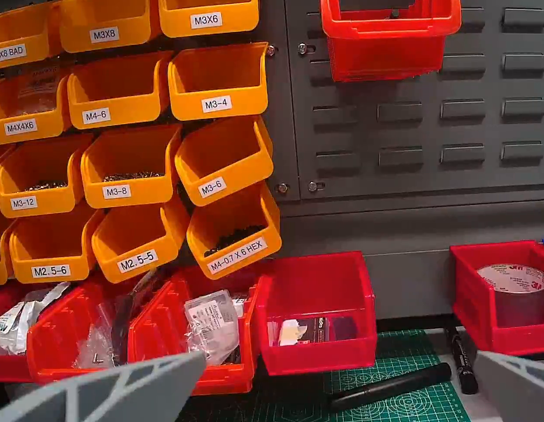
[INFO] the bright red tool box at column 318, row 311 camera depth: 0.491 metres
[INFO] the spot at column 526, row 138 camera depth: 0.457 metres
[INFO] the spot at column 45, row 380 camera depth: 0.367 metres
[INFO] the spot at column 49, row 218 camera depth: 0.505 metres
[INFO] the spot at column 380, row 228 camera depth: 0.499 metres
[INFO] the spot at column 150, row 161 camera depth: 0.486 metres
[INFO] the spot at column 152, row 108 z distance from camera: 0.415 metres
